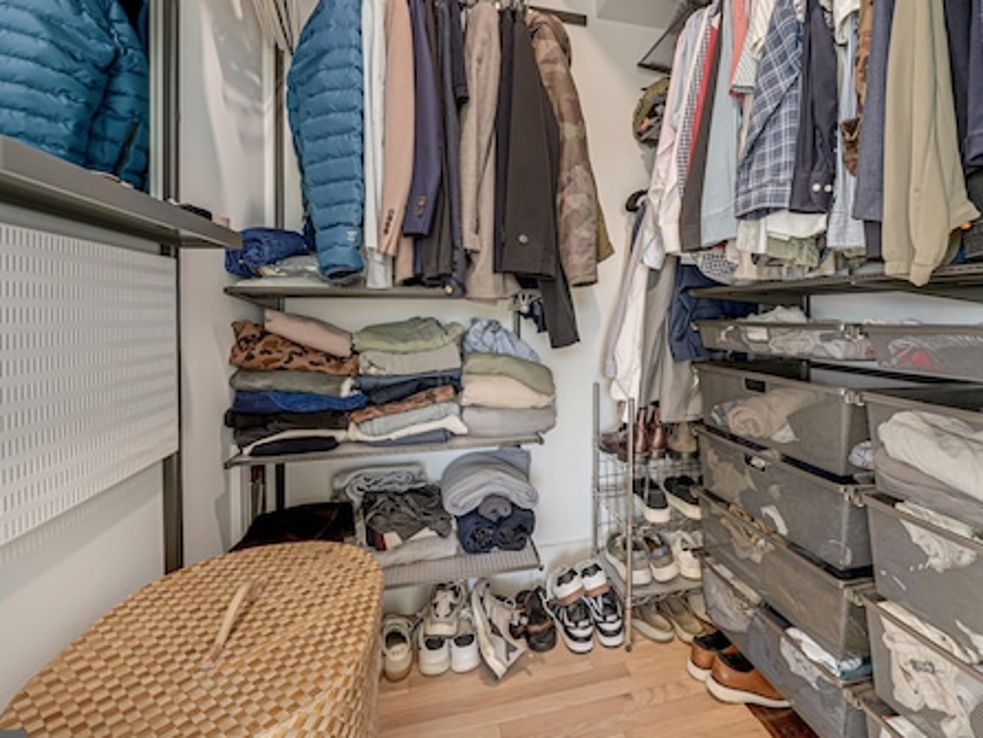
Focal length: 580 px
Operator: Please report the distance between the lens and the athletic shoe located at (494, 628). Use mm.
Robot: It's 1562 mm away.
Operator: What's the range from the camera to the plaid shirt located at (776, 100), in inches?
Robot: Roughly 42.6 in from the viewpoint.
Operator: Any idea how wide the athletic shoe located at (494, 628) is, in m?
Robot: Just about 0.091 m.
